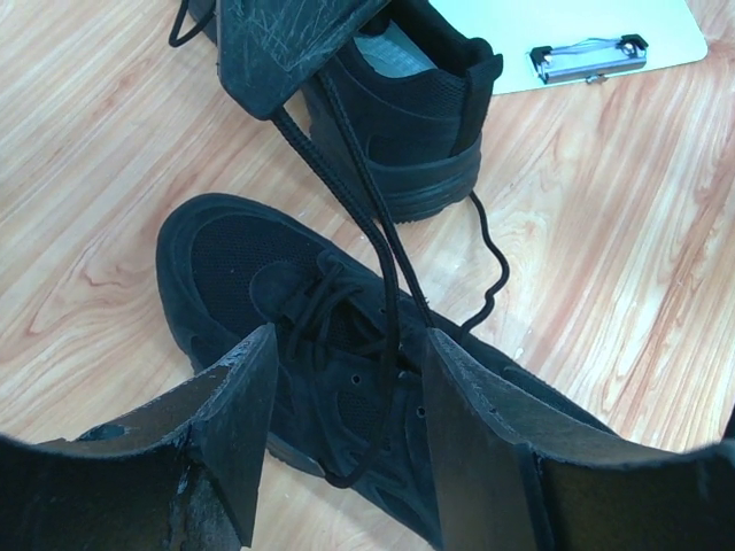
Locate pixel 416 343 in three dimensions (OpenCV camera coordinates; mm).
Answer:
(19, 27, 200)

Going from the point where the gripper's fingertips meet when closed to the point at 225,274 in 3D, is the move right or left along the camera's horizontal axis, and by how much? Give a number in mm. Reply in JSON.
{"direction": "left", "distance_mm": 60}

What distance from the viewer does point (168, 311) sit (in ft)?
0.803

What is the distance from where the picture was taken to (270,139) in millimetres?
323

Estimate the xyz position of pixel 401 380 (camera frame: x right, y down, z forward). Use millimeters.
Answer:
(13, 42, 199)

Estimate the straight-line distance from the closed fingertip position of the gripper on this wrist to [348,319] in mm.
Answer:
65

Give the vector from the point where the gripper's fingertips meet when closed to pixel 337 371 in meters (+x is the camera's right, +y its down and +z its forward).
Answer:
(-0.008, 0.021, 0.060)

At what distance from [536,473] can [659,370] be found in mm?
311

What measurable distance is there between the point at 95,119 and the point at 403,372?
9.99 inches

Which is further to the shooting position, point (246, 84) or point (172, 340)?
point (172, 340)

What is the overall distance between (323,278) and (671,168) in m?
0.297

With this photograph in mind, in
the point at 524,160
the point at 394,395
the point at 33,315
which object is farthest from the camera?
the point at 524,160

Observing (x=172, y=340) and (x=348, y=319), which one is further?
(x=172, y=340)

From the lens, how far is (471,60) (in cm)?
23.5

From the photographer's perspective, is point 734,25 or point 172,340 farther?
point 734,25

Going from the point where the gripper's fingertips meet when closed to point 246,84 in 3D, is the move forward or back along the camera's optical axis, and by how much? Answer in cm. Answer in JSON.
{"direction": "back", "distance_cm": 4.7}

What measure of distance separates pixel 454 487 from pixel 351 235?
22.2 centimetres

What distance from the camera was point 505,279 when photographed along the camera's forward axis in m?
0.317

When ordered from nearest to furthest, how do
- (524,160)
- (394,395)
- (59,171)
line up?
(394,395) → (59,171) → (524,160)

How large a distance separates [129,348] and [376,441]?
15.5 cm

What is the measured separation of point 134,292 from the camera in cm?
28.0

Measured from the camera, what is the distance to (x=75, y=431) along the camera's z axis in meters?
0.254

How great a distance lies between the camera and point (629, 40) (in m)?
0.390

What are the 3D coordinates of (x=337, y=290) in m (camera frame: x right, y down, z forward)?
(-0.013, 0.007, 0.216)

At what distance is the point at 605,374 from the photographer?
12.32 inches

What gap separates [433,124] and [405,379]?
0.404ft

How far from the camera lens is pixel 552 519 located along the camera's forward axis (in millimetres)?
57
